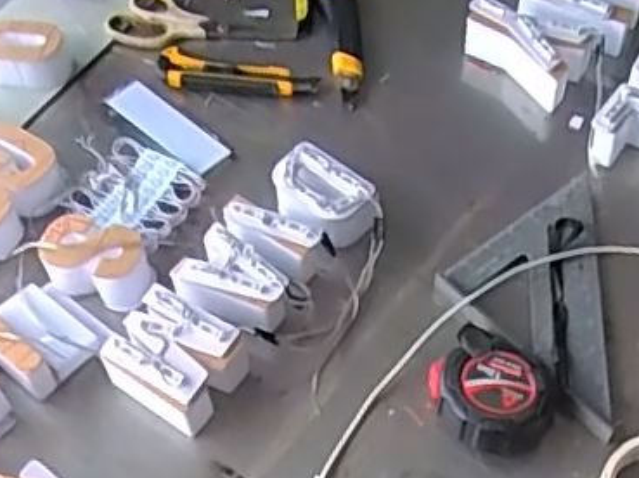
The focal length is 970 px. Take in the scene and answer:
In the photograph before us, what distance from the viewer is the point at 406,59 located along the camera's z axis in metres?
0.949

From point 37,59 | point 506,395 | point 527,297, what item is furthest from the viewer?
point 37,59

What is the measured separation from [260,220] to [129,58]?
0.948 ft

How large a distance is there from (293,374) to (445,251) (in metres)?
0.166

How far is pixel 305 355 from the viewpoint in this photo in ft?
2.507

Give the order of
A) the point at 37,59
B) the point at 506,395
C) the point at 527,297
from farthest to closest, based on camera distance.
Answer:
the point at 37,59
the point at 527,297
the point at 506,395

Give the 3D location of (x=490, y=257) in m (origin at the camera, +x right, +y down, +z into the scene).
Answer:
(0.140, 0.015, 0.803)

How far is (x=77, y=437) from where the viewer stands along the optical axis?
2.425 feet

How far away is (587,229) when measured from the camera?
0.814 m

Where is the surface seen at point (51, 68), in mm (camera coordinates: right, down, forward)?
(-263, -167, 944)

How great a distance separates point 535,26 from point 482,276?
26.3 cm

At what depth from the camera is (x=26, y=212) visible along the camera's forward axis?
0.828m

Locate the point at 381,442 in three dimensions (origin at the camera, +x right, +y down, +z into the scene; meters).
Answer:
(0.045, 0.147, 0.710)

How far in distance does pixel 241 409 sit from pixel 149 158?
10.23 inches

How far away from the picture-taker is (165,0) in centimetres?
100.8

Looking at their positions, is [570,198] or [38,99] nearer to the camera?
[570,198]

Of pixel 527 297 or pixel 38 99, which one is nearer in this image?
pixel 527 297

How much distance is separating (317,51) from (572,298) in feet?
1.158

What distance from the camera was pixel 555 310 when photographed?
768 millimetres

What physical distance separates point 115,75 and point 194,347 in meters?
0.360

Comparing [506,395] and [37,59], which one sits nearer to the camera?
[506,395]

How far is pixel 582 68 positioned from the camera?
90.9cm

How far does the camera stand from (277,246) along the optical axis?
768mm
